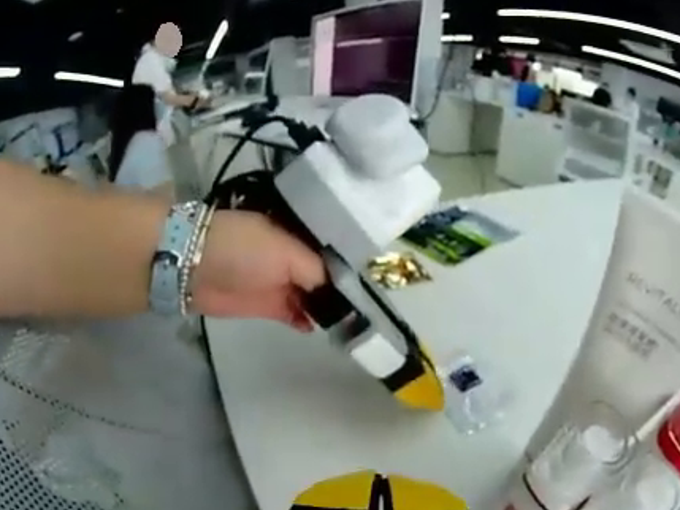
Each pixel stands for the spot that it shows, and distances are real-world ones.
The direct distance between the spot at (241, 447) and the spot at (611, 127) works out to 2.063 m.
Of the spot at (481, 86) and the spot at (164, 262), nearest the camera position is the spot at (164, 262).
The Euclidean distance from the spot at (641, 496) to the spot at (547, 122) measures 2.830 m.
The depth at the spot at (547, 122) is 2.150 m.
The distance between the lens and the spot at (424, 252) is 0.412 m.
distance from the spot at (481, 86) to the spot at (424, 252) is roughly 3.111 m
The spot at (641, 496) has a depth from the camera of 0.052 m.
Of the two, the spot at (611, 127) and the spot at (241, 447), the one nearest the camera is the spot at (241, 447).
